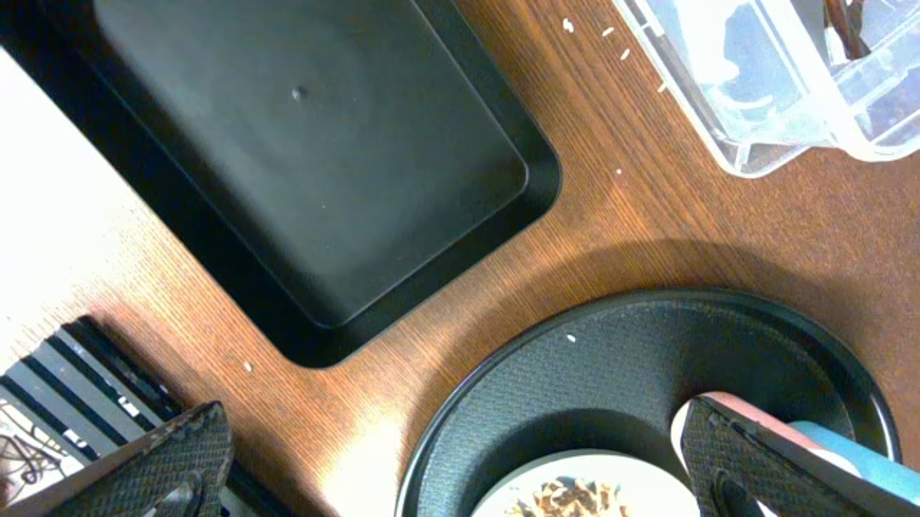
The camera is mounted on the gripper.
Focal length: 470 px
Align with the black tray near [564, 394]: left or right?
right

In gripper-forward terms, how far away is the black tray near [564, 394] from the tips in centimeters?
17.9 cm

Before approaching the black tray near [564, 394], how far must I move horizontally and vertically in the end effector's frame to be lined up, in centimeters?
7.1 cm to the right, then 15.4 cm down

